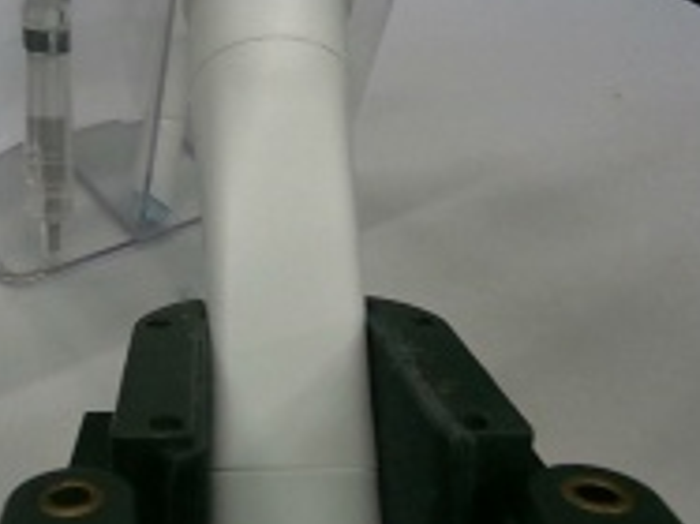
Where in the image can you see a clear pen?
(43, 69)

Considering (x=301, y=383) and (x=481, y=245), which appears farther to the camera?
(x=481, y=245)

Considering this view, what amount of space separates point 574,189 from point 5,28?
22.5 centimetres

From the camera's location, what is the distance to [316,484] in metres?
0.081

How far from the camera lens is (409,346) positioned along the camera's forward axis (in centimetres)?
8.6

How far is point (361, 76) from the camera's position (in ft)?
0.852

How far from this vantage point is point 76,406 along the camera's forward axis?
0.605ft

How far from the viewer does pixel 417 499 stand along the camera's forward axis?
7.5 centimetres

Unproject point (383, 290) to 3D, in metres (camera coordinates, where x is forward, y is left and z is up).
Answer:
(0.249, -0.009, -0.009)

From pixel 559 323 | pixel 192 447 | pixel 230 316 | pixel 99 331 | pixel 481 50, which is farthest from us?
pixel 481 50

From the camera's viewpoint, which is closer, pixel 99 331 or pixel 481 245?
pixel 99 331

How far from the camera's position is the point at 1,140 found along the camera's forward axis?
17.7 cm

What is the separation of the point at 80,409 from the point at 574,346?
146mm

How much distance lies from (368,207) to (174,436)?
217 millimetres

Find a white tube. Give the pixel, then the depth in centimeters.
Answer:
(278, 237), 9.2 centimeters

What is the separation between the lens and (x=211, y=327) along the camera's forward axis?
0.090m

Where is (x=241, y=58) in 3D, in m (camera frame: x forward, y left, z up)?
(0.102, 0.014, 0.025)

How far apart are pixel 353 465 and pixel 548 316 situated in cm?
18.8

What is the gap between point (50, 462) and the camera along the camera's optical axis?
0.172 meters
